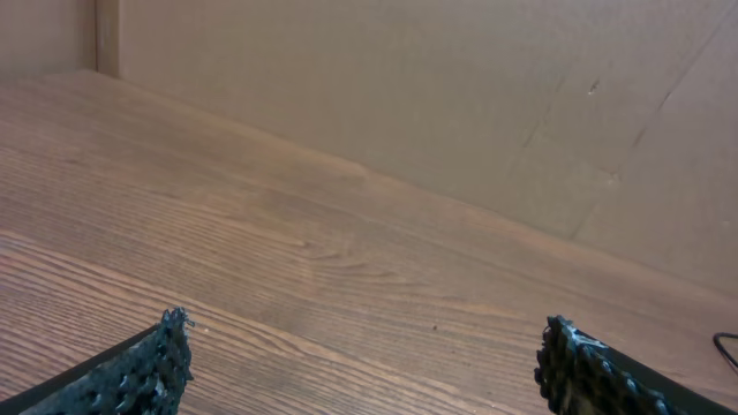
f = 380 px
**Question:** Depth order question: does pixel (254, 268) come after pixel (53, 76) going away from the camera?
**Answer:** no

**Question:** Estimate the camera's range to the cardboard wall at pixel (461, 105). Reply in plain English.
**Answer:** Approximately 56.4 centimeters.

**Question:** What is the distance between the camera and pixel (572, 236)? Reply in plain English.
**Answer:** That's 63.2 centimeters.

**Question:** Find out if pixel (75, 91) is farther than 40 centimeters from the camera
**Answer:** yes

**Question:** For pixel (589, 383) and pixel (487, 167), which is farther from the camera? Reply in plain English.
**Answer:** Pixel (487, 167) is the more distant one.

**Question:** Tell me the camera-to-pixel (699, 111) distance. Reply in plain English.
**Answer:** 52.2 centimeters.

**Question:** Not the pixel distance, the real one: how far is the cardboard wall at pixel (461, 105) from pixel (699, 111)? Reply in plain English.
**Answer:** That's roughly 32.9 centimeters.

